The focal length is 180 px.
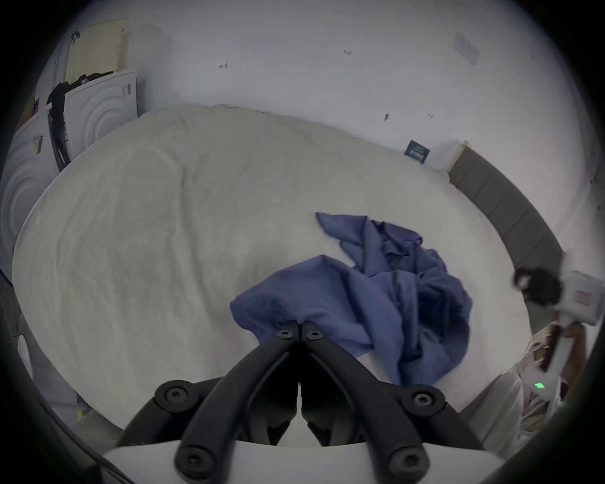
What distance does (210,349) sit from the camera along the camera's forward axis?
142 mm

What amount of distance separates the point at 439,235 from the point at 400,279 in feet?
0.98

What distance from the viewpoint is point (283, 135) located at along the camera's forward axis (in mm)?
529

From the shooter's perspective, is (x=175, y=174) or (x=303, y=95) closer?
(x=175, y=174)

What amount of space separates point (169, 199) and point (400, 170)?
2.479 ft

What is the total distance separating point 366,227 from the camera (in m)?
0.28

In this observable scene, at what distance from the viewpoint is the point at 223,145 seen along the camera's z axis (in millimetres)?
392

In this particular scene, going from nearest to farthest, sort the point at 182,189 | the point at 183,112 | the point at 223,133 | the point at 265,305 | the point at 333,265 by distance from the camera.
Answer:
1. the point at 265,305
2. the point at 333,265
3. the point at 182,189
4. the point at 223,133
5. the point at 183,112

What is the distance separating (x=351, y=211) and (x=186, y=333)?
12.92 inches

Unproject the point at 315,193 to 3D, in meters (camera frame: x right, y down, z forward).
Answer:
(0.024, -0.097, 0.342)

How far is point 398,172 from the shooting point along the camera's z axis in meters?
0.60

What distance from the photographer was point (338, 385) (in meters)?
0.05

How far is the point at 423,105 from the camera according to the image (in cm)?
70.3

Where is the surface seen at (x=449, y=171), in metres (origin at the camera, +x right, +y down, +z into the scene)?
(1.010, -0.494, 0.899)

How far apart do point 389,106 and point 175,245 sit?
117.9cm

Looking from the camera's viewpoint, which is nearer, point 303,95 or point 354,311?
point 354,311

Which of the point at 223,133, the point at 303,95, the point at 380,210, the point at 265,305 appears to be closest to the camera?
the point at 265,305

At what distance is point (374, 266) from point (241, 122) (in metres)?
0.68

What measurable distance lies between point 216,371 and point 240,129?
63.6cm

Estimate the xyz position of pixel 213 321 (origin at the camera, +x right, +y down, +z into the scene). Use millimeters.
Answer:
(-93, 81, 160)

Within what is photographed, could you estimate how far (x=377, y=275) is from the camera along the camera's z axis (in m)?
0.22

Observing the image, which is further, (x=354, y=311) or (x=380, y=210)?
(x=380, y=210)

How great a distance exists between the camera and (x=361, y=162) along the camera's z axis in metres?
0.54
